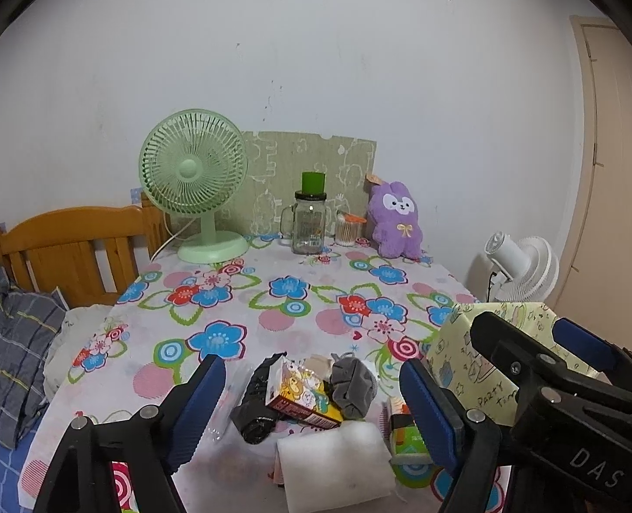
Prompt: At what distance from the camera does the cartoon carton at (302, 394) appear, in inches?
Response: 8.4 in, roughly.

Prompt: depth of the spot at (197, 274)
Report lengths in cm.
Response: About 50.5 cm from the camera.

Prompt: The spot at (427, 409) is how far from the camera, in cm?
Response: Around 7.7 cm.

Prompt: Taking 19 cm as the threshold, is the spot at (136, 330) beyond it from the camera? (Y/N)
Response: Y

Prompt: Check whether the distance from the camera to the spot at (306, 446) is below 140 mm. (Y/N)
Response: N

